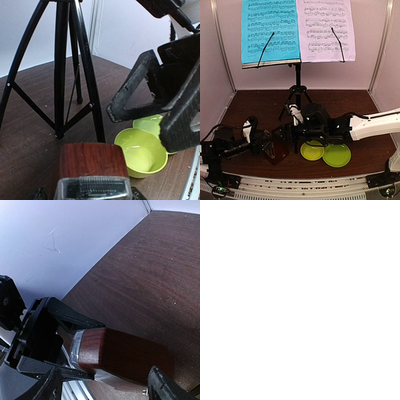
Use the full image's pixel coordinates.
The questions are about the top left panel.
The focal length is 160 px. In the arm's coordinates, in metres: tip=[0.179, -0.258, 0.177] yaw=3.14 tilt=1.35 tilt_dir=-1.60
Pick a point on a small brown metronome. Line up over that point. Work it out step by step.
Small brown metronome: pixel (92, 160)
Where the gripper would land: (86, 195)
Gap right in the image ≈ 0.000 m
Gap up in the image ≈ 0.006 m
Image right, in the arm's axes = (cos(yaw), sin(yaw)) = (cos(3.14), sin(3.14)) = (-1.000, 0.002)
Image up, in the arm's axes = (-sin(yaw), cos(yaw)) = (-0.002, -1.000)
Move = gap right · image right + gap up · image up = 0.000 · (-1.000, 0.002) + 0.006 · (-0.002, -1.000) = (0.000, -0.006) m
New position = tip + move = (0.179, -0.258) + (0.000, -0.006) = (0.179, -0.264) m
Length of the move = √(0.000² + (-0.006)²) = 0.006 m
Already lined up (within 0.02 m)? 0.006 < 0.02, so yes
